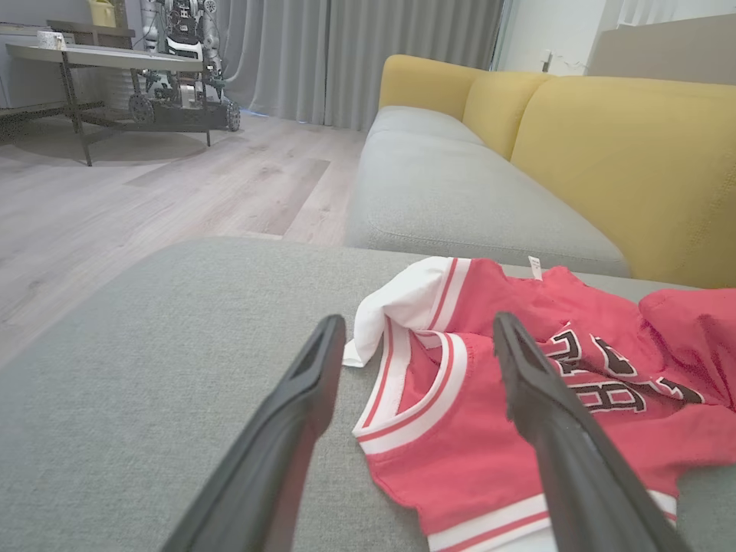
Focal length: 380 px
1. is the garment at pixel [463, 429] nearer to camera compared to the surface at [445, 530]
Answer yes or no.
no
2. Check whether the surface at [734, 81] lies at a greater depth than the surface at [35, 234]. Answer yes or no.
no
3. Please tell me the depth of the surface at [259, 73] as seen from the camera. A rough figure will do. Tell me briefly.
Maybe 3282 mm.
